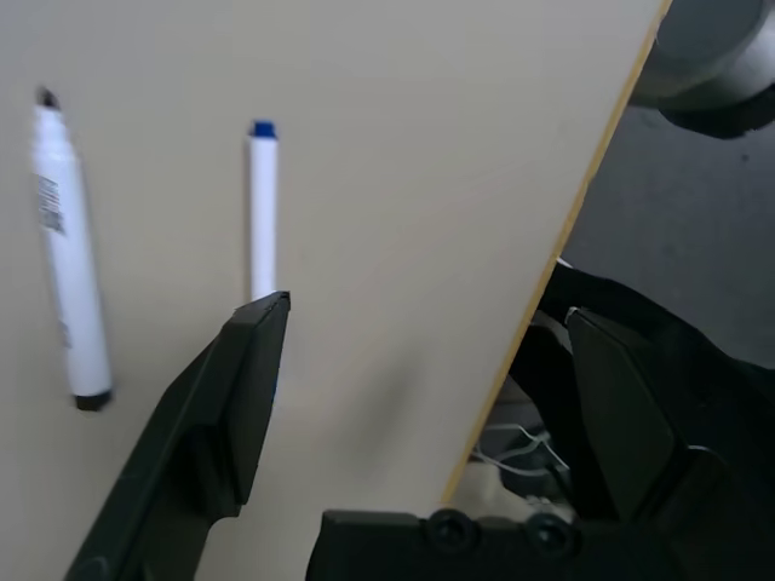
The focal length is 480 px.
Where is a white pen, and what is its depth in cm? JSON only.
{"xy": [55, 160], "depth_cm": 17.2}
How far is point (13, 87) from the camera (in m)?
0.164
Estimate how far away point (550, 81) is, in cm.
18.9
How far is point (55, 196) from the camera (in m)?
0.176
